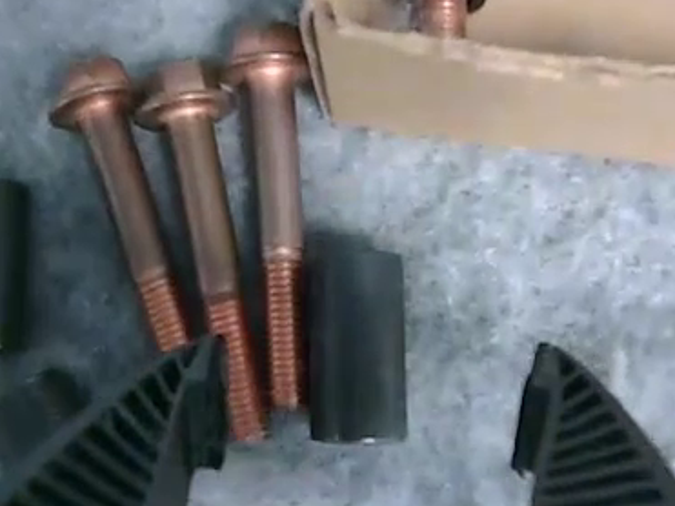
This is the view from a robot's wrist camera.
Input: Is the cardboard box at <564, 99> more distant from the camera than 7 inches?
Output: No
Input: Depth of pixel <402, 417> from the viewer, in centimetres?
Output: Maybe 15.4 centimetres.
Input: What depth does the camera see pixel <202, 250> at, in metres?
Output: 0.163 metres.
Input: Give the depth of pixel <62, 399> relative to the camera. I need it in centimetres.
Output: That's 15.5 centimetres.
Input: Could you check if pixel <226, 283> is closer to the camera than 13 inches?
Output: Yes
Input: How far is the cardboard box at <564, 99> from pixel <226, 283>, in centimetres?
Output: My estimate is 7.2 centimetres.
